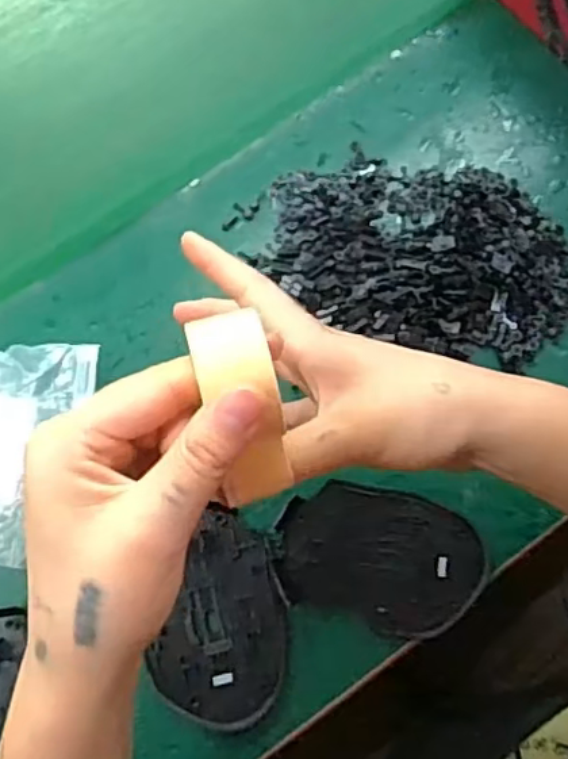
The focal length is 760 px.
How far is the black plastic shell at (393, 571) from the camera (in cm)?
42.6
